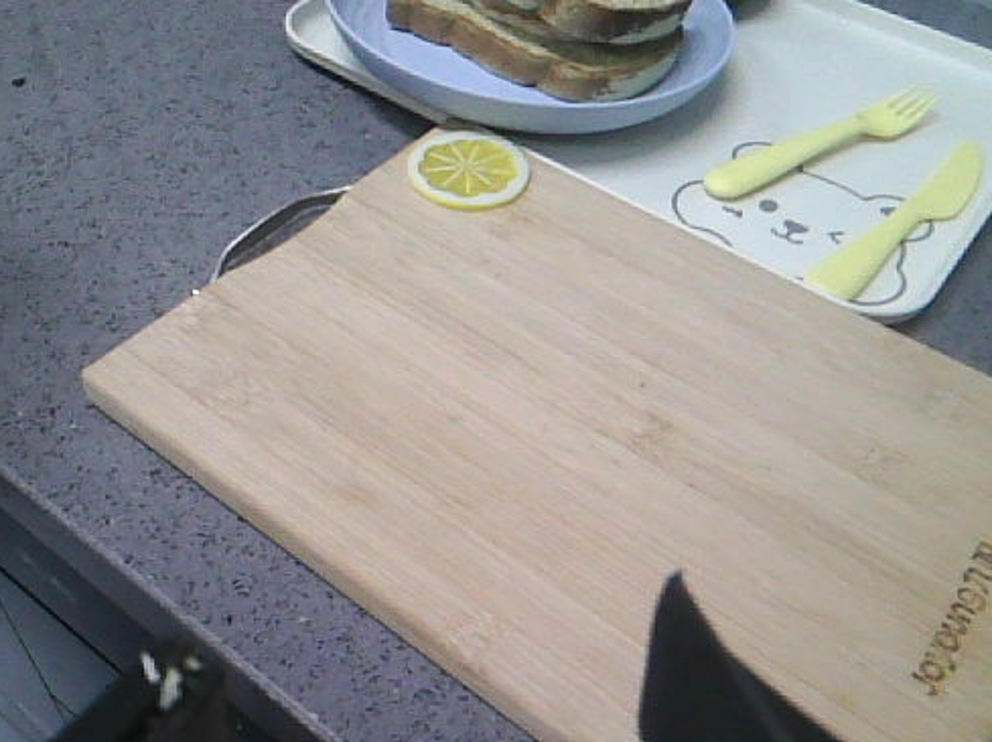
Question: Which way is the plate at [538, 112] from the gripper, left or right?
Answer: right

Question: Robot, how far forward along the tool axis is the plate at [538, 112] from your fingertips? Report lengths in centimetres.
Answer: about 40.6 centimetres

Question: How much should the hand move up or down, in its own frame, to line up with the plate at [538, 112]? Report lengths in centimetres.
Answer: up: 4.4 centimetres

